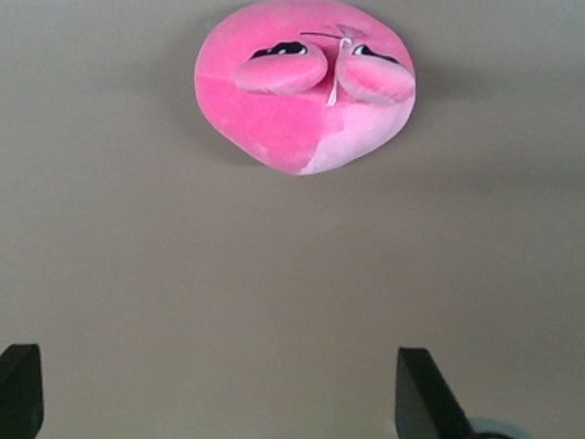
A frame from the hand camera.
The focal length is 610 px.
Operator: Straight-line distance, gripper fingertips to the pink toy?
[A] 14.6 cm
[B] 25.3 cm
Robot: [B] 25.3 cm
